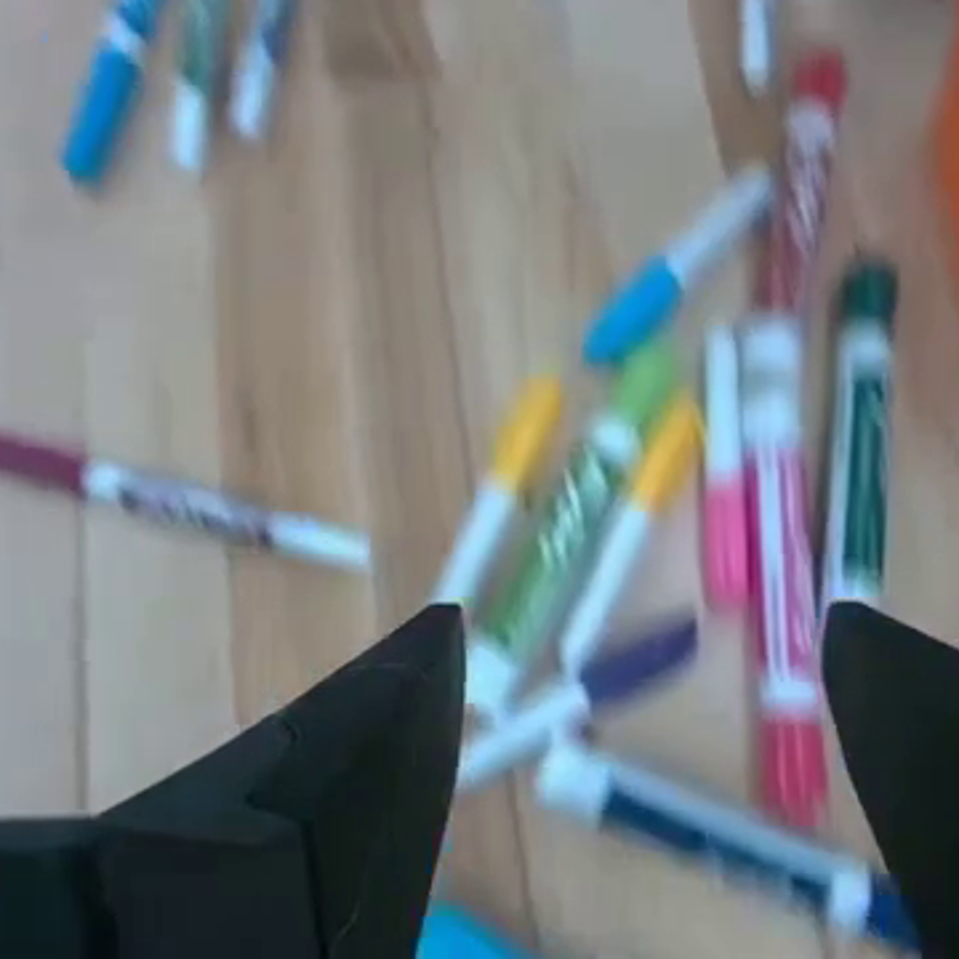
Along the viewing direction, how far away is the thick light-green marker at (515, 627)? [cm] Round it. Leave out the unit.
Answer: 25
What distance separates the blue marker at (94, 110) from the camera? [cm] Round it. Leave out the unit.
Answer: 29
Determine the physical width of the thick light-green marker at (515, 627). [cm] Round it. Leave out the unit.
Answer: 2
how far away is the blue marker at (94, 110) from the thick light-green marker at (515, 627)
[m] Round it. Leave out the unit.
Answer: 0.23
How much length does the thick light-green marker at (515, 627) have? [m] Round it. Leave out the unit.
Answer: 0.12
